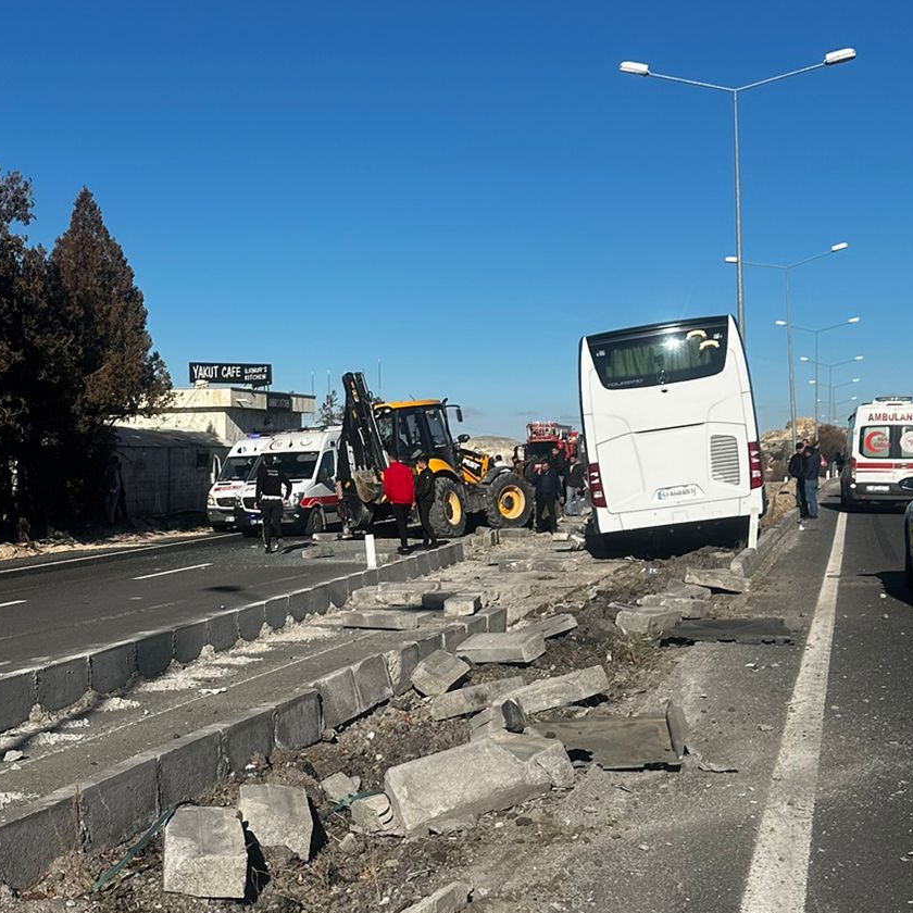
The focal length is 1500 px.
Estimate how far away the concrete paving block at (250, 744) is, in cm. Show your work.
Edge pixels: (242, 715), (242, 773)
Actual size ≈ 33.0 cm
Apparent size = 773 - 715 = 58 px
Distance = focal length * actual size / apparent size = 1500 * 33.0 / 58 = 853.4 cm
